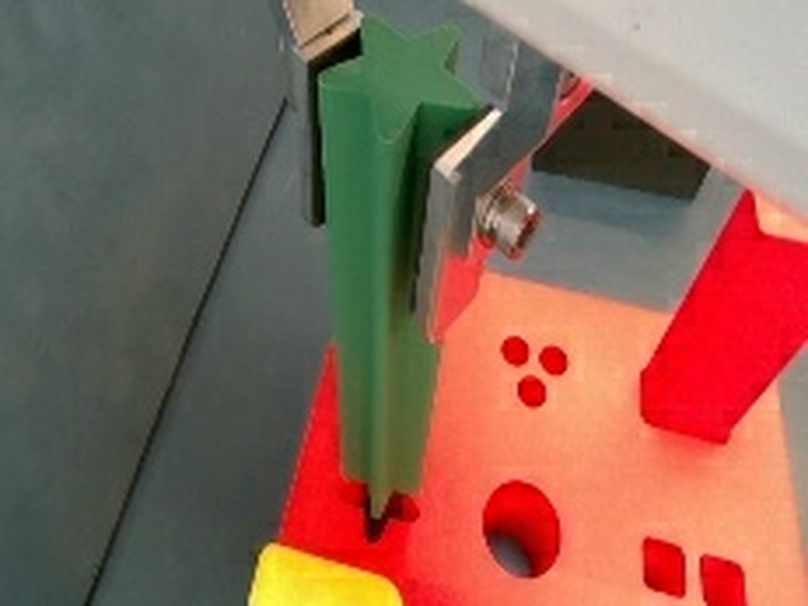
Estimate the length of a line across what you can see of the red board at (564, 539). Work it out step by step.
True size ≈ 23.3 cm
Edges: (281, 539), (795, 539)
Apparent size = 795 − 281 = 514 px
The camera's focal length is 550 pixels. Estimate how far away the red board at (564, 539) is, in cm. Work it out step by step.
Distance from the camera = focal length × true size ÷ apparent size = 550 × 23.3 ÷ 514 = 24.9 cm
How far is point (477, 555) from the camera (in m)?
0.247
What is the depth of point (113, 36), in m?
0.354
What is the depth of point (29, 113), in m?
0.308
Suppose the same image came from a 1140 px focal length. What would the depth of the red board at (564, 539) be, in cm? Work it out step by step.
Distance from the camera = focal length × true size ÷ apparent size = 1140 × 23.3 ÷ 514 = 51.7 cm
